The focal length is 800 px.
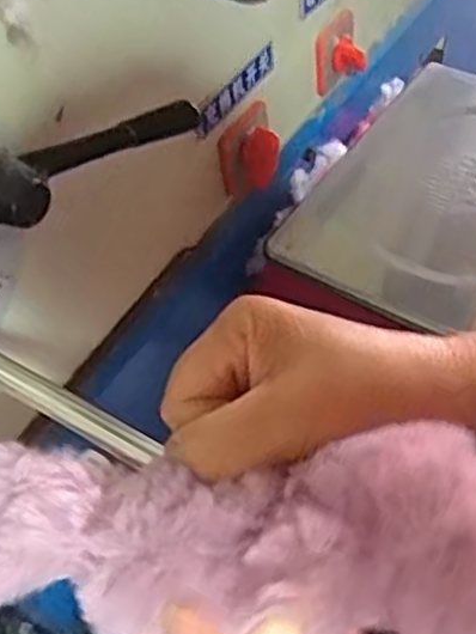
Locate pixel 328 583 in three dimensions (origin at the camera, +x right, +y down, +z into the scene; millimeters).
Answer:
(25, 74, 226)

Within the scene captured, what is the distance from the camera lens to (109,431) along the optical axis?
321mm

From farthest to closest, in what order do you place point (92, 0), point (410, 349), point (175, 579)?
point (92, 0), point (410, 349), point (175, 579)

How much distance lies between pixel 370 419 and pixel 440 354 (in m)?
0.037

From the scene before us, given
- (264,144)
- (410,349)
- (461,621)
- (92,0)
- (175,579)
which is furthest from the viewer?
(264,144)

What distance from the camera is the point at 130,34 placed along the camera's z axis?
0.481m

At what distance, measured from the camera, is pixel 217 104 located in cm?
58.7

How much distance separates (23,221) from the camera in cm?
40.5

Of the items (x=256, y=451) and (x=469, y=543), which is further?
(x=256, y=451)

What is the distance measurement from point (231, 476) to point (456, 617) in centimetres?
8.0

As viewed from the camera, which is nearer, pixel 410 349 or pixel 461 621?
pixel 461 621

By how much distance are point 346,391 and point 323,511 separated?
4.6 centimetres

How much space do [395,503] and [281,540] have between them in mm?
36

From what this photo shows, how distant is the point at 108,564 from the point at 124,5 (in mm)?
332

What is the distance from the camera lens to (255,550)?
238mm

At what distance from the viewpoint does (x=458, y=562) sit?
228 millimetres

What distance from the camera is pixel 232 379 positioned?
0.285m

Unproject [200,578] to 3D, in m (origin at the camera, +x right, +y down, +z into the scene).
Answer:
(-0.011, 0.080, 0.250)

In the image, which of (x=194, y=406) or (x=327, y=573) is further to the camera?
(x=194, y=406)

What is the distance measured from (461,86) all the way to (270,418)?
56.8 cm

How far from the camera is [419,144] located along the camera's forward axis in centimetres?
70.1

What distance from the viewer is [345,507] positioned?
9.70 inches

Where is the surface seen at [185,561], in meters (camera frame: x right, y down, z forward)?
(-0.016, 0.075, 0.252)
